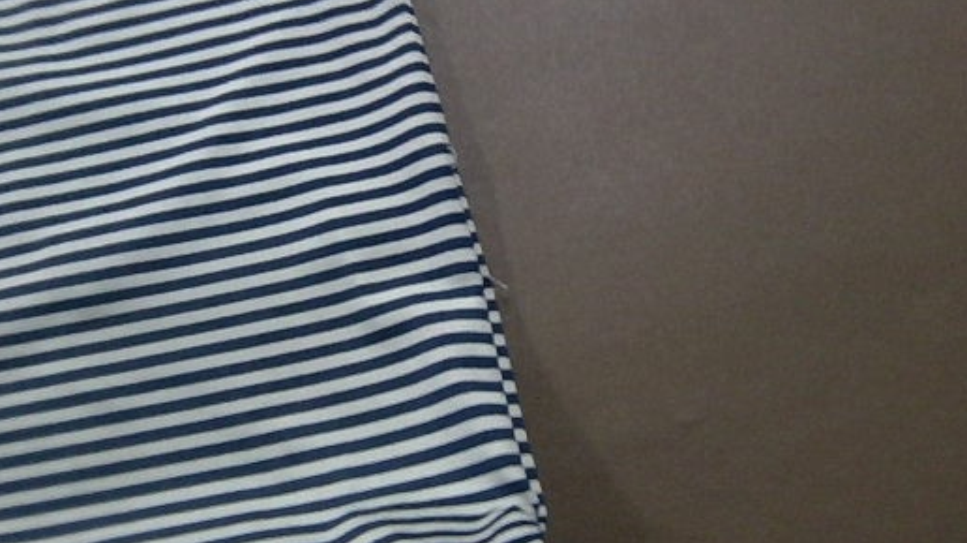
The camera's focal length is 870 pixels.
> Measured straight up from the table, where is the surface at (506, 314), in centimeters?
0.0 cm
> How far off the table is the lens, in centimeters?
21.8 cm
